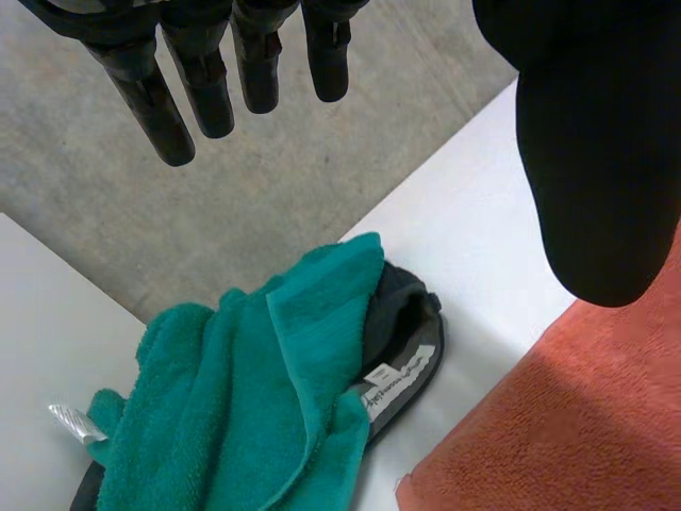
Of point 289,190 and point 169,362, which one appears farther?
point 289,190

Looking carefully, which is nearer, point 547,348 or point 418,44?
point 547,348

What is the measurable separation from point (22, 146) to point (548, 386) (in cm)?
63.3

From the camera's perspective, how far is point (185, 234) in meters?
0.60

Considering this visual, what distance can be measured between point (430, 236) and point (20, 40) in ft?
1.74

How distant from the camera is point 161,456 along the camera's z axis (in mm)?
275

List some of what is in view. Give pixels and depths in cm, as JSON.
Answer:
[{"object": "crumpled green towel", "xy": [244, 405], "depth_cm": 29.6}, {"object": "dark garment", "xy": [411, 331], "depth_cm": 30.7}]

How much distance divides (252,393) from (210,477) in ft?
0.20

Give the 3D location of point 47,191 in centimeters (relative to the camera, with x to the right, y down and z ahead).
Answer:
(-38.7, -9.0, 54.5)

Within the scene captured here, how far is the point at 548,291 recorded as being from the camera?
26.2cm

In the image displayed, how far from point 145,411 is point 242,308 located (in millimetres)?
120

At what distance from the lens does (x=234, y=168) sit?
0.58 m

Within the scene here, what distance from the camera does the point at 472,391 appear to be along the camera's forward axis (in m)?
0.25

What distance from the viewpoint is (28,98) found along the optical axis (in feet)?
1.68

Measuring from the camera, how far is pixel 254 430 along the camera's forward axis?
274mm

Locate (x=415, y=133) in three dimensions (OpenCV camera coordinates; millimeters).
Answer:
(109, -186, 617)

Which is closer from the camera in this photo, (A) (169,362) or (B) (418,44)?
(A) (169,362)

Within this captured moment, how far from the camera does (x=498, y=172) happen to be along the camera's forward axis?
42.8 cm
